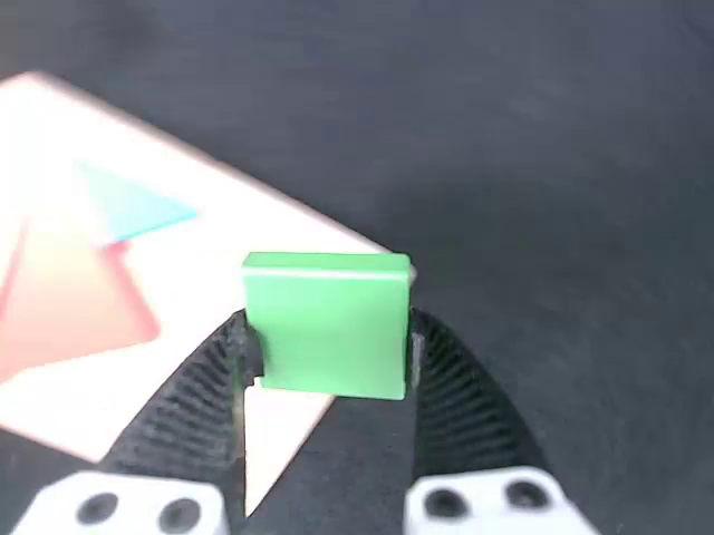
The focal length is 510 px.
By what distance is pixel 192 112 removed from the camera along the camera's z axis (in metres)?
0.146

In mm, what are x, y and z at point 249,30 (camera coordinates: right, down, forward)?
(-27, -62, 138)

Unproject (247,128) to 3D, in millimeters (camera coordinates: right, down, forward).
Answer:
(-30, -38, 148)

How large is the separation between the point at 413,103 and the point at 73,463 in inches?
7.27

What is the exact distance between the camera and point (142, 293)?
16.5 cm

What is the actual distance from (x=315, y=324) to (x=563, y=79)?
0.319 feet

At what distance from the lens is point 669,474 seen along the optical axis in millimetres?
198

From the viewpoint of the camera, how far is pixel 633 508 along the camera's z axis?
0.204m

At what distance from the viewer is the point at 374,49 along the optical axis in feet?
0.458

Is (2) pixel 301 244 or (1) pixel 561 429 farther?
(1) pixel 561 429

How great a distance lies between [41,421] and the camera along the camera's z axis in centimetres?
18.9

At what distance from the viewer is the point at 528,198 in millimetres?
155

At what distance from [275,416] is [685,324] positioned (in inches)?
5.75

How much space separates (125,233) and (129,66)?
4.8 centimetres

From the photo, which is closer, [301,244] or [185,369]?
[185,369]

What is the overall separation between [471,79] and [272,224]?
7.1 centimetres

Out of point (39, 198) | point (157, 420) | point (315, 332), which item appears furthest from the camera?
point (39, 198)

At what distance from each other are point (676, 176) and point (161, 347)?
0.570ft

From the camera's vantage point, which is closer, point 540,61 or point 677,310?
point 540,61

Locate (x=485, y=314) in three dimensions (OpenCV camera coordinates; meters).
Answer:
(0.046, 0.019, 0.171)

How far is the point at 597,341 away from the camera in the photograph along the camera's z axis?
175 mm

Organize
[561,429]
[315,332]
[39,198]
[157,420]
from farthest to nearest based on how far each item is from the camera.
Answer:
[561,429], [39,198], [315,332], [157,420]

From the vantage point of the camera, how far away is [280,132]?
14.8cm
